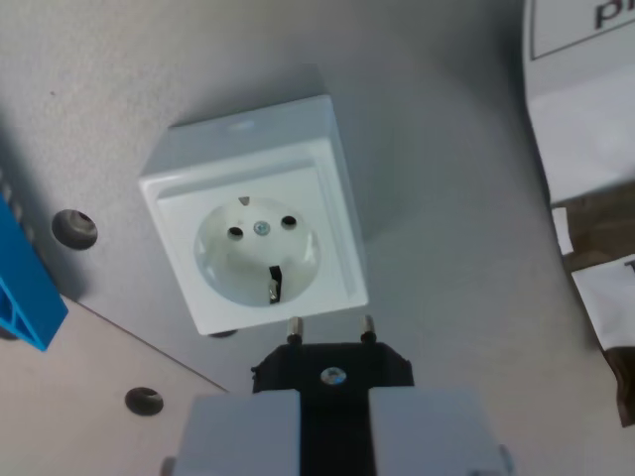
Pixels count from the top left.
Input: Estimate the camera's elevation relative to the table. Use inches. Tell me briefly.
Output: It's 8.5 in up.
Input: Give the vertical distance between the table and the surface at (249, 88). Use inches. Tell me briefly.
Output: Its height is 0.0 in.
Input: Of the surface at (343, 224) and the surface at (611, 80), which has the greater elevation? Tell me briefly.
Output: It's the surface at (343, 224).
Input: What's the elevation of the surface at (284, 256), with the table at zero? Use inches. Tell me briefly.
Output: Its height is 1.3 in.
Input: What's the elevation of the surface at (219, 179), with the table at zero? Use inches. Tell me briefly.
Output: It's 1.9 in up.
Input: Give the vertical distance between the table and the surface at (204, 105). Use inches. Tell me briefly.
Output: Its height is 0.0 in.
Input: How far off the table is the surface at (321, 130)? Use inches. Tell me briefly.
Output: Its height is 1.5 in.
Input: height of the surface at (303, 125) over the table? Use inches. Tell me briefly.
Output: Its height is 1.2 in.
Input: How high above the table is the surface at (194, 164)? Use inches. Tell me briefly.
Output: It's 1.7 in up.
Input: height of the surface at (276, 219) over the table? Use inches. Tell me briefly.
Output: Its height is 1.2 in.
